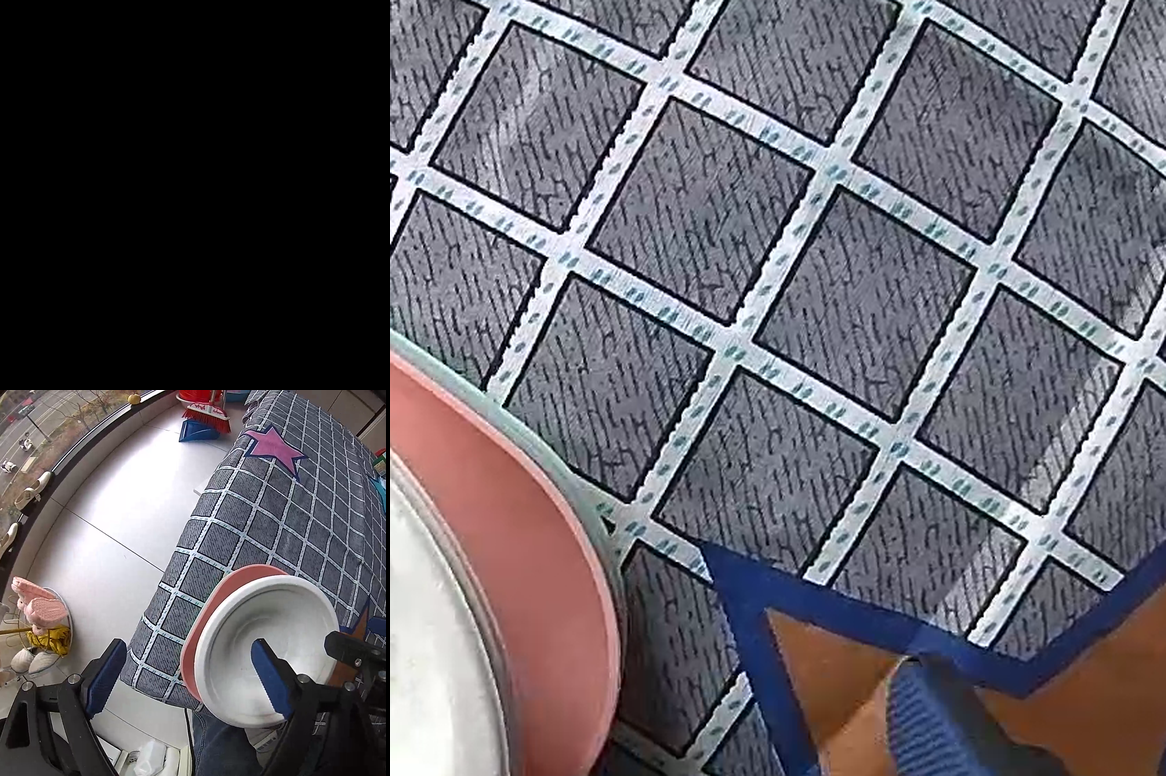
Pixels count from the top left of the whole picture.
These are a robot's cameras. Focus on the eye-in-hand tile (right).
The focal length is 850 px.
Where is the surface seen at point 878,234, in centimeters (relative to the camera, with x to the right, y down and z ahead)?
(2.2, -3.3, 18.0)

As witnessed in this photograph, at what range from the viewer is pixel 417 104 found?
0.171 metres

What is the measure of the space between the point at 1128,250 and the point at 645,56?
4.59 inches

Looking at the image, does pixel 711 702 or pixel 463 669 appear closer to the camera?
pixel 463 669

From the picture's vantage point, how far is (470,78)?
172mm

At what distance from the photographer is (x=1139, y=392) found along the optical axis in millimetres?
181

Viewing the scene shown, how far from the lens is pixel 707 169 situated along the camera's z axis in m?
0.177

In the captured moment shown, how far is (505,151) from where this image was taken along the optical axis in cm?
17.3

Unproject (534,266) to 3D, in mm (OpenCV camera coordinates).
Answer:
(-52, -27, 176)

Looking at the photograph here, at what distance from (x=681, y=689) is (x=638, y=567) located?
3.0 centimetres

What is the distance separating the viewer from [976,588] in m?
0.184

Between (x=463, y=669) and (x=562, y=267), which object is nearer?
(x=463, y=669)

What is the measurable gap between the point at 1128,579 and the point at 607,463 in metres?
0.124

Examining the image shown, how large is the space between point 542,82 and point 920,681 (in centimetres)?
14.2

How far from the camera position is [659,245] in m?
0.178

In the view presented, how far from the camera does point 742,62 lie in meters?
0.176

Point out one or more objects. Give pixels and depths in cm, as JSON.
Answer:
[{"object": "pink plate", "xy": [546, 613], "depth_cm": 14.0}]
